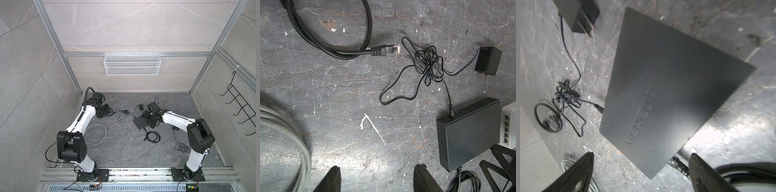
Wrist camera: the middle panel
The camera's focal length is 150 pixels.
<question>Can u tell how long the black power adapter seen at (488, 60) is</question>
<answer>7.3 centimeters</answer>
<question>i need the depth for the black power adapter seen at (488, 60)</question>
<answer>30.0 centimeters</answer>
<question>How far is the small white box seen at (514, 122) from me, looking through this camera?</question>
<answer>37.5 centimeters</answer>
